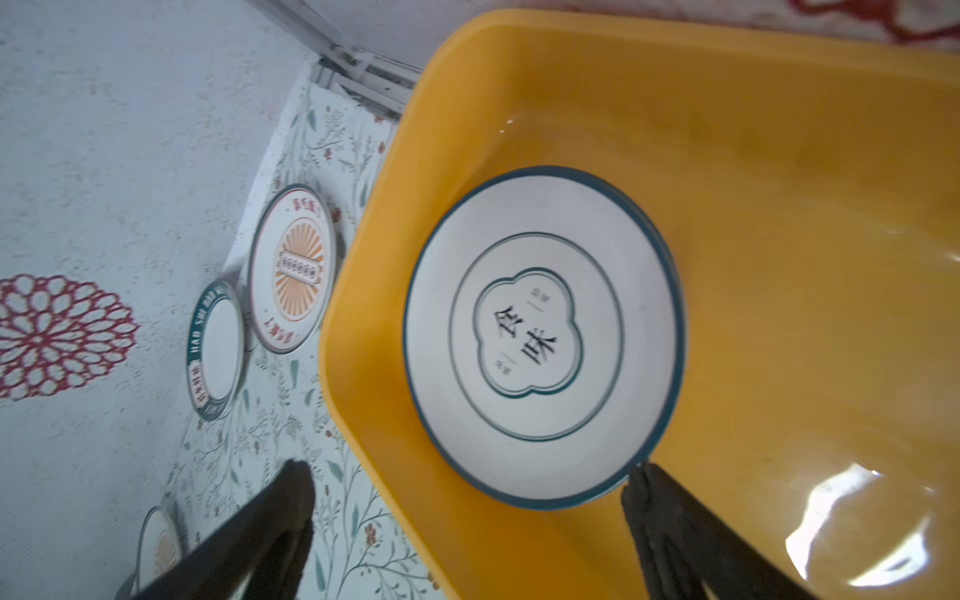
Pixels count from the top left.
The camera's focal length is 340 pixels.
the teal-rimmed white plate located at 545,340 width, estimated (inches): 7
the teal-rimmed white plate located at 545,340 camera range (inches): 8
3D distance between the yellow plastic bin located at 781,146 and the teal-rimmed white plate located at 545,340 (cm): 14
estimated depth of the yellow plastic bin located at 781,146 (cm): 15
